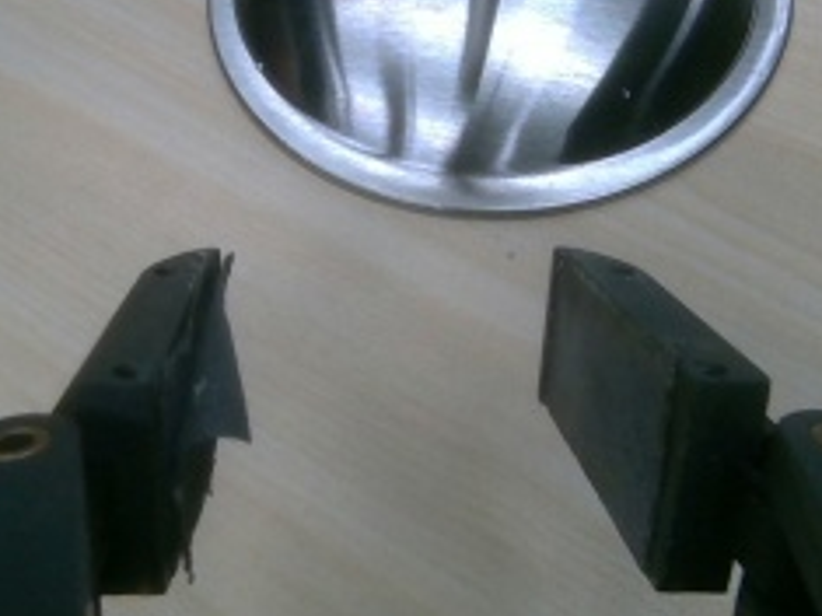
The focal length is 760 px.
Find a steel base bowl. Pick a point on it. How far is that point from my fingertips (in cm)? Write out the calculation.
Where the fingertips would meet: pixel (376, 313), depth ≈ 11.2 cm
Steel base bowl: pixel (505, 8), depth ≈ 18.9 cm
Forward = object depth − fingertip depth = 18.9 − 11.2 = 7.7 cm
Right of the fingertips ≈ 3.8 cm
Down from the fingertips ≈ -7.0 cm
Distance = √(forward² + right² + down²) = √(7.7² + 3.8² + (-7.0)²) = 11.1 cm
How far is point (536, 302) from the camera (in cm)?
15.8
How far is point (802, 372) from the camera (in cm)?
14.5
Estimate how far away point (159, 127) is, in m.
0.189
